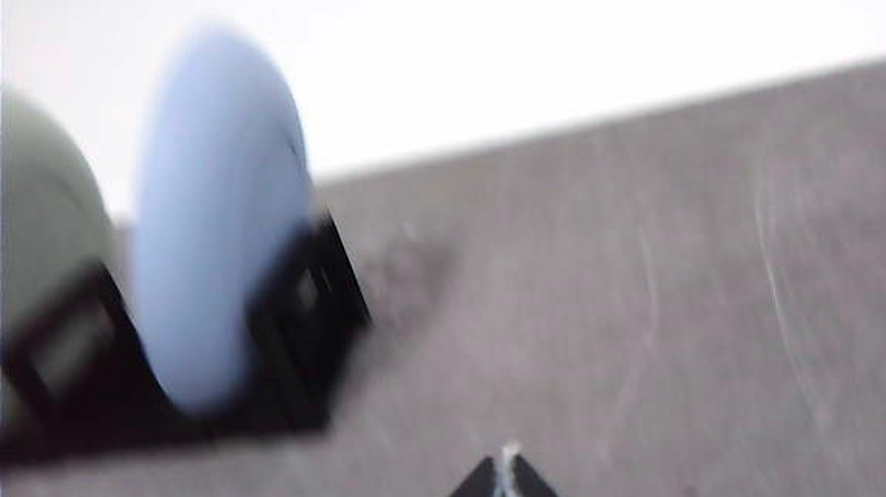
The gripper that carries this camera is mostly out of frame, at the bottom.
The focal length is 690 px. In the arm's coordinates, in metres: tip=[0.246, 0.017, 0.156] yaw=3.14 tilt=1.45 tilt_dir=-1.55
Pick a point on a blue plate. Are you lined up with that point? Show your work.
Blue plate: pixel (216, 219)
Where the gripper would land, going straight down: below the image
Offset right in the image: about -0.131 m
Offset up in the image: about 0.199 m
Image right, in the arm's axes = (cos(yaw), sin(yaw)) = (cos(3.14), sin(3.14)) = (-1.000, 0.002)
Image up, in the arm's axes = (-sin(yaw), cos(yaw)) = (-0.002, -1.000)
Move = offset right * image right + offset up * image up = -0.131 * (-1.000, 0.002) + 0.199 * (-0.002, -1.000) = (0.131, -0.199) m
Goal = tip + move = (0.246, 0.017) + (0.131, -0.199) = (0.377, -0.182) m
Distance to move = sqrt(0.131^2 + (-0.199)^2) = 0.238 m
Lined up (within 0.02 m)? 0.238 >= 0.02, so no
